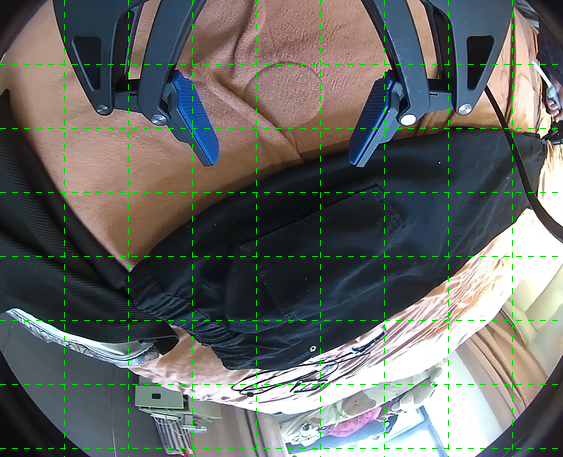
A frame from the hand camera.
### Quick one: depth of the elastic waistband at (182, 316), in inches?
7.5 inches

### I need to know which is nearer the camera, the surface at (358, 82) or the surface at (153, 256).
The surface at (358, 82)

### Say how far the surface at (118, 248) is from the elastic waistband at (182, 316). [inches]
3.8 inches

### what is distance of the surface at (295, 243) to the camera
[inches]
7.1 inches

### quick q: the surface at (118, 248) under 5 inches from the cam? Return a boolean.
False

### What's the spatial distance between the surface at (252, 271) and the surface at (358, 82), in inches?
7.1 inches

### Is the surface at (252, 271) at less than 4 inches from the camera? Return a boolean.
False

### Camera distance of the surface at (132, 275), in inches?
6.8 inches

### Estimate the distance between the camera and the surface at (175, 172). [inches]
6.3 inches

